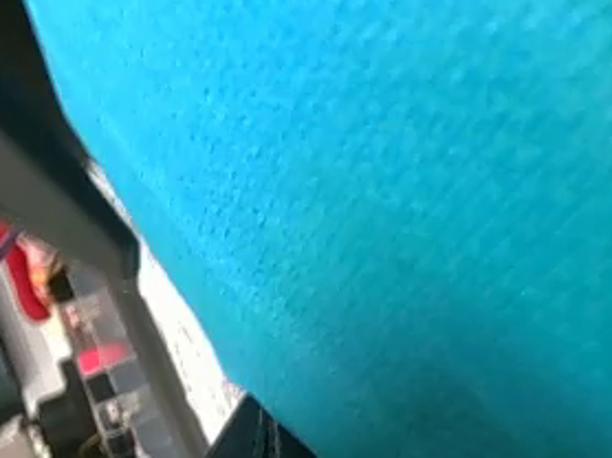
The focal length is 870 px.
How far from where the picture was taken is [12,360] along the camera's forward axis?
7.797 feet

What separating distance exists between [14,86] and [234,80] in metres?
0.043

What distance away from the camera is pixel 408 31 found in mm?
66

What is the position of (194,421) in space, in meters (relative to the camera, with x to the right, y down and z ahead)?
(-0.042, 0.073, 0.324)

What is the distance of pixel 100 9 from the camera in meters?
0.093

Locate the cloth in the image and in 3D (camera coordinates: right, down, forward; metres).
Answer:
(560, 89), at (0.017, -0.009, 0.058)

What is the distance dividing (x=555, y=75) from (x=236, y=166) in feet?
0.137

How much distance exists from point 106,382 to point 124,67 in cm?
76.9

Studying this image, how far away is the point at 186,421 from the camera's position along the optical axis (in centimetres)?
34.4

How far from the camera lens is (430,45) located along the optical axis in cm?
6.5

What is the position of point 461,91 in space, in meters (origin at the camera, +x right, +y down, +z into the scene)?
(0.011, -0.010, 0.065)

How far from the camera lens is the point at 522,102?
0.061 meters

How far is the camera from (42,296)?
872 millimetres

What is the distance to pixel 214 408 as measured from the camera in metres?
0.260

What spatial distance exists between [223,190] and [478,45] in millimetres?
41
